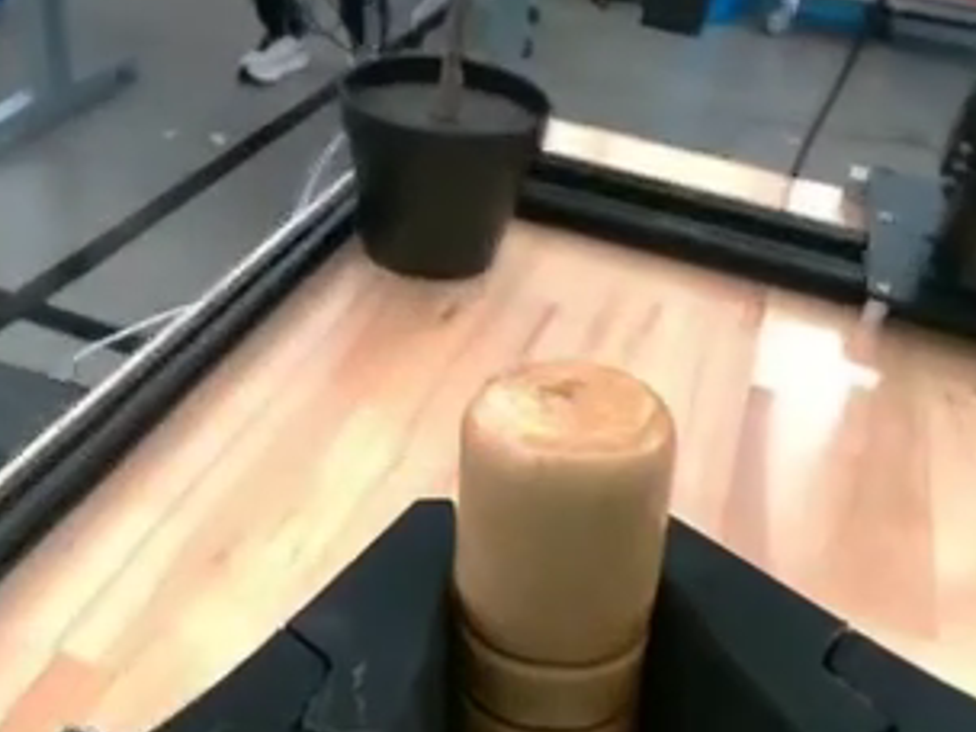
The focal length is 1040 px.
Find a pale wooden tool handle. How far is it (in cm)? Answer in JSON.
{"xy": [566, 428], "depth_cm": 7.9}
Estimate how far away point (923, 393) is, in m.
0.566
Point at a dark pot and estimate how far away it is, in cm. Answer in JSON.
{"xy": [438, 168], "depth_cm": 55.1}
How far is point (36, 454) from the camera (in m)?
0.419
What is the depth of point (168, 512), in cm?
42.6
